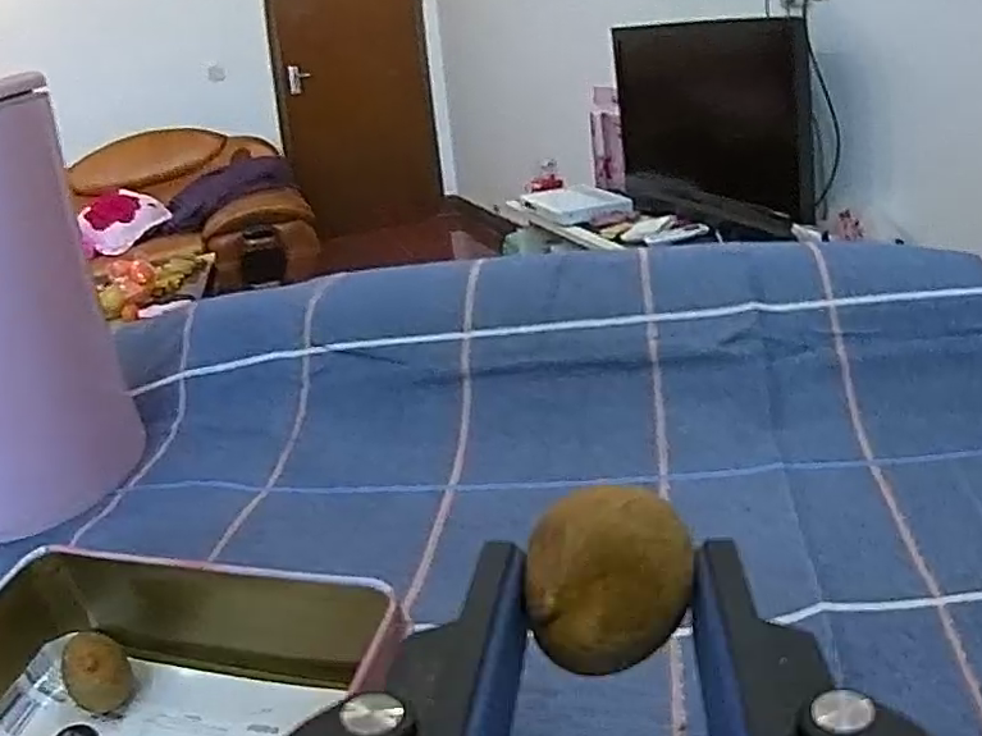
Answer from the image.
Q: width of the brown kiwi?
a. 45 millimeters
b. 24 millimeters
c. 152 millimeters
d. 83 millimeters
A: b
Q: Compute the depth of the blue checked table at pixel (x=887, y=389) in camera coordinates.
a. 492 millimeters
b. 698 millimeters
c. 347 millimeters
A: c
Q: How far is the brown kiwi from where the picture was taken?
a. 106 millimeters
b. 74 millimeters
A: a
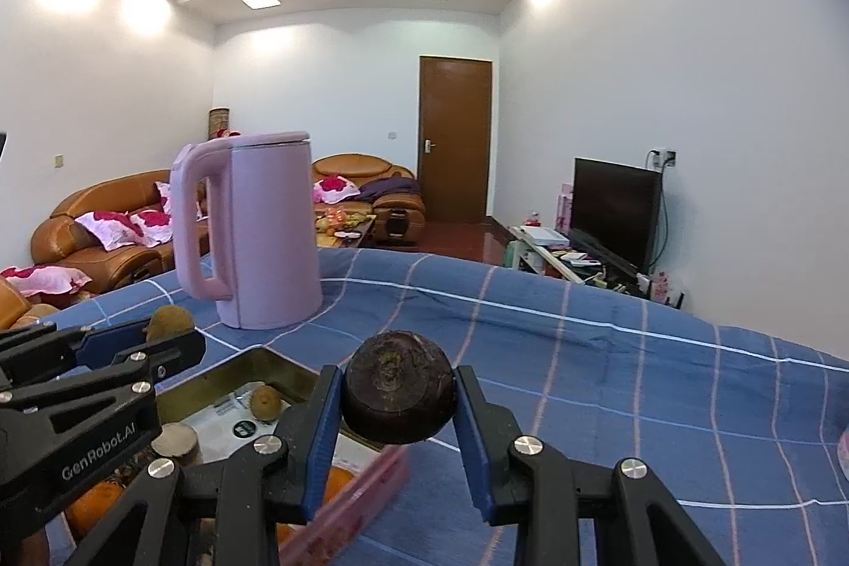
Q: width of the dark brown round fruit?
a. 131 millimeters
b. 68 millimeters
c. 252 millimeters
d. 35 millimeters
A: d
Q: Compute the depth of the tray in camera coordinates.
a. 271 millimeters
b. 496 millimeters
A: a
Q: How far is the dark brown round fruit from where the picture was taken?
a. 67 millimeters
b. 105 millimeters
A: b
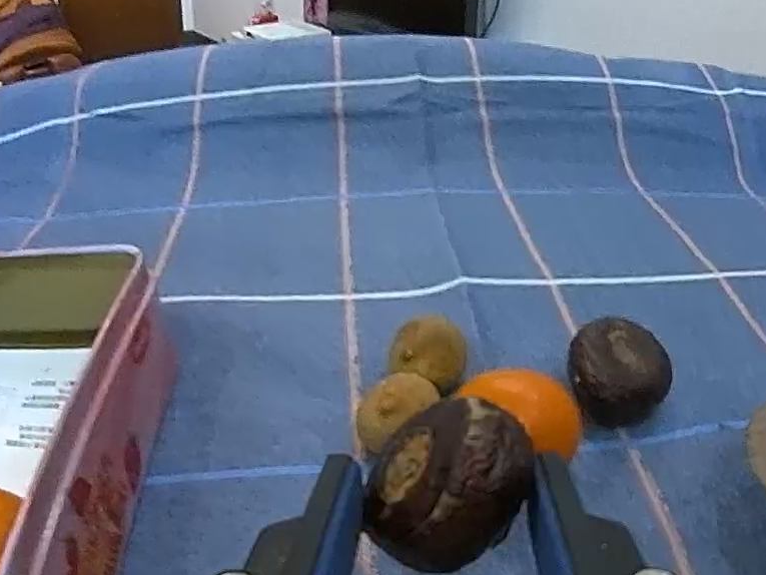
Q: width of the dark wrinkled fruit?
A: 28 millimeters
Q: Compute the depth of the dark wrinkled fruit in camera coordinates.
a. 55 millimeters
b. 105 millimeters
A: b
Q: How far is the open pink tin from where the picture was taken?
a. 156 millimeters
b. 102 millimeters
c. 67 millimeters
A: a
